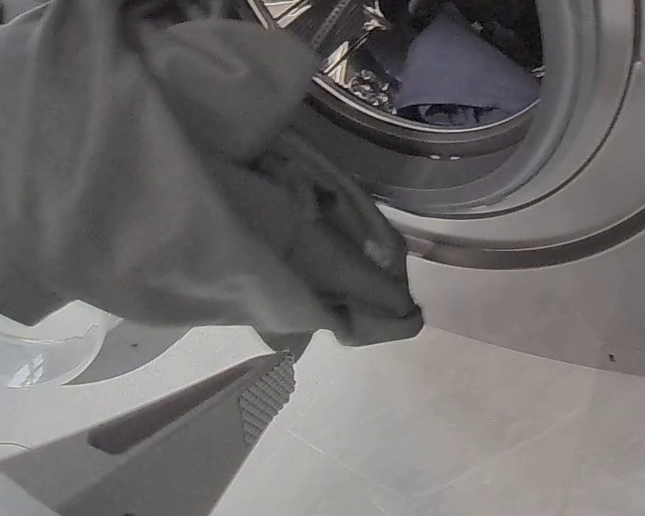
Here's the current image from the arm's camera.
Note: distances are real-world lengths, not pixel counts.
Compute the norm of the vector from point (451, 465) to point (637, 84).
0.454 meters
Compute the norm of the vector from point (604, 404) to point (328, 455).
0.353 meters
Compute the norm of the vector from point (615, 126) to point (602, 42).
0.049 meters
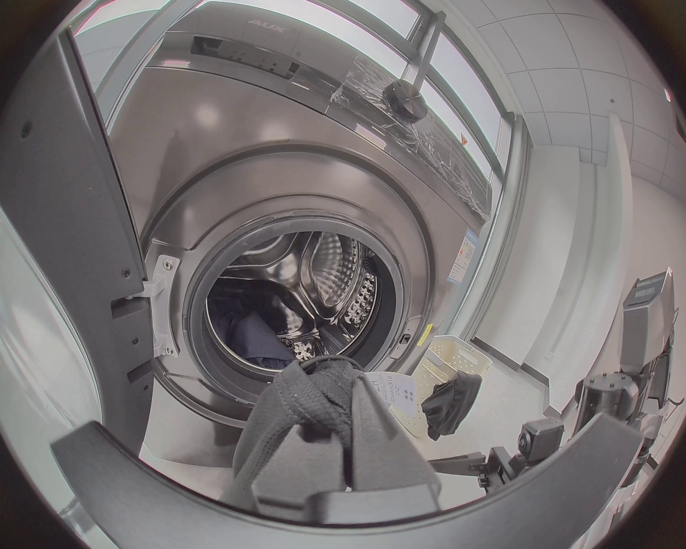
Compute the norm of the vector from point (372, 140) to point (270, 302).
0.476 meters
Compute the norm of the vector from point (468, 283) to point (326, 335).
1.827 meters
Compute the norm of the vector from point (431, 132) to point (319, 164).
0.170 meters
